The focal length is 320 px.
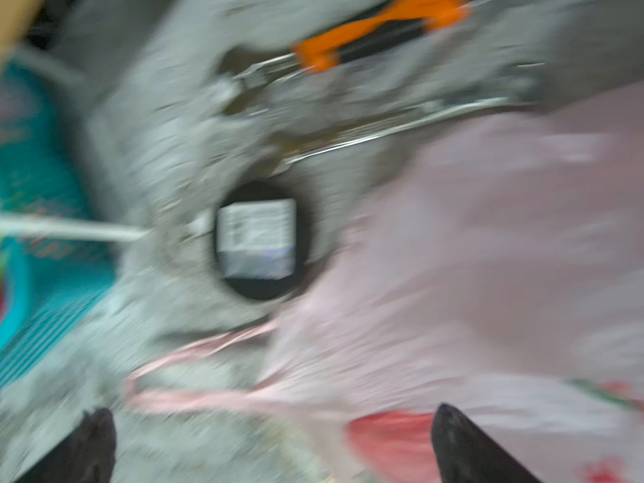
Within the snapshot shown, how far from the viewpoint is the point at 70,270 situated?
9.35 inches

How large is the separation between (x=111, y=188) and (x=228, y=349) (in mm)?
198

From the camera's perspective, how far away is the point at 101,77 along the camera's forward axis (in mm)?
315

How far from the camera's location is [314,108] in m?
0.24

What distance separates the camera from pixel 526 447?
183 millimetres

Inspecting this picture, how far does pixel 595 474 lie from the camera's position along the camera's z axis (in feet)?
0.57

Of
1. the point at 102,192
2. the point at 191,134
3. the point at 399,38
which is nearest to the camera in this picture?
the point at 399,38

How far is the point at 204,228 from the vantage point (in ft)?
0.86

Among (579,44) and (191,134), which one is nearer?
(579,44)

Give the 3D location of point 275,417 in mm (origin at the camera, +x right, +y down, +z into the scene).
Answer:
(-35, 121, 234)

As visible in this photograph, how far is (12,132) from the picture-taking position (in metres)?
0.25

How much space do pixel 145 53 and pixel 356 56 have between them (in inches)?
8.52

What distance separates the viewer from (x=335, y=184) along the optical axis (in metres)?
0.23

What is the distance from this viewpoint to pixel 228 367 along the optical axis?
0.816 feet

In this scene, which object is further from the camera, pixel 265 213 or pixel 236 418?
pixel 236 418

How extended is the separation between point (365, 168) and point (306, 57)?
3.37 inches

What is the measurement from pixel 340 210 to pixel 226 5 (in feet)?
0.65

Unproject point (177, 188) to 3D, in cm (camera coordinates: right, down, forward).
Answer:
(-13.0, -4.5, 27.5)

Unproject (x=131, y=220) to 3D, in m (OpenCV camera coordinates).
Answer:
(-0.185, -0.019, 0.290)

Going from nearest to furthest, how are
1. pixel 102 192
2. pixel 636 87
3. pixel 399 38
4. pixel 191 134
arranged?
1. pixel 636 87
2. pixel 399 38
3. pixel 191 134
4. pixel 102 192

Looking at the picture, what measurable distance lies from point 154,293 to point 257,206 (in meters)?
0.14

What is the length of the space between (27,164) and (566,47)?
38.9 centimetres

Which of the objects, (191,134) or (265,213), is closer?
(265,213)
